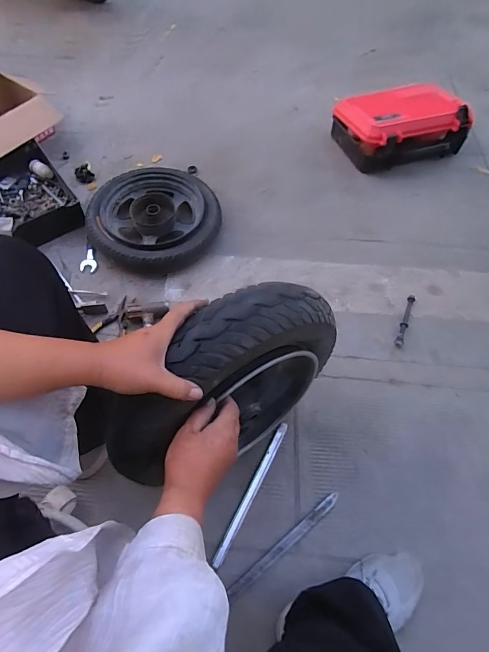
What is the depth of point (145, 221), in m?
0.98
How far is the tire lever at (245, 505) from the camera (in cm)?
70.1
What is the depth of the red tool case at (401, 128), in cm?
118.0
